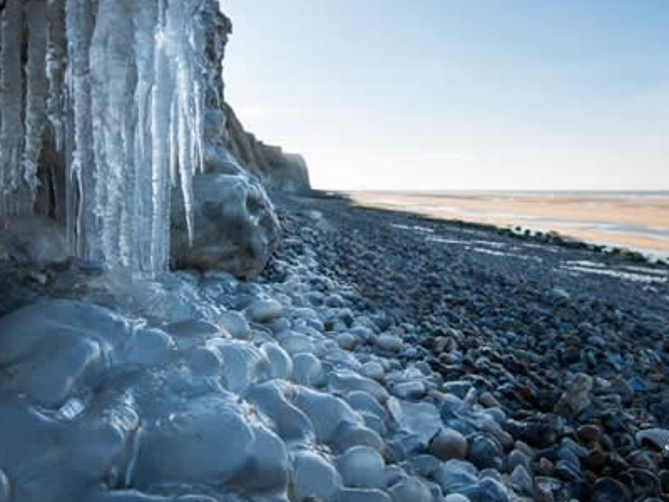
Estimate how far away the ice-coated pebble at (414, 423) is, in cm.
268.2
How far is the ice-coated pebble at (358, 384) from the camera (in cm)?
283.2
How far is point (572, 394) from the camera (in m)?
3.139
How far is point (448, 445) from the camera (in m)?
2.422
